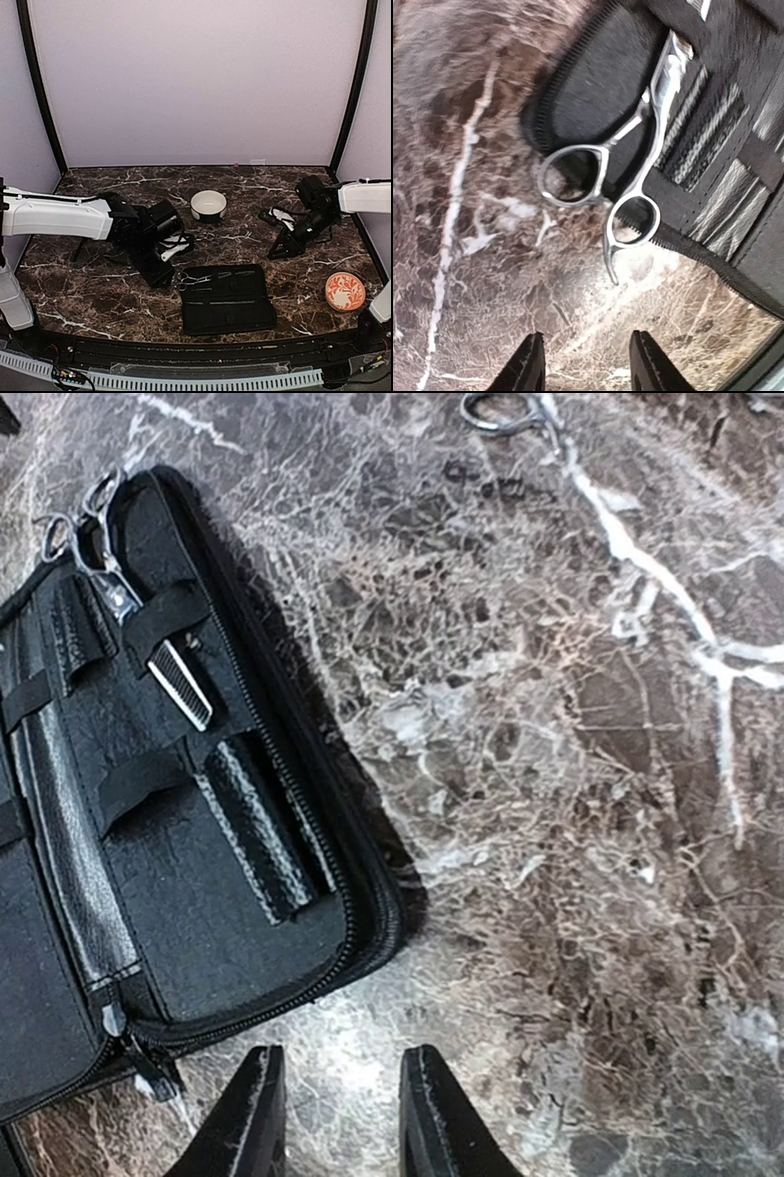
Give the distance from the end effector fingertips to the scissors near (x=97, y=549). around 8.8 inches
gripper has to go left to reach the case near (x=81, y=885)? yes
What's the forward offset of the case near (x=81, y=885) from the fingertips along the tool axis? around 3.5 inches
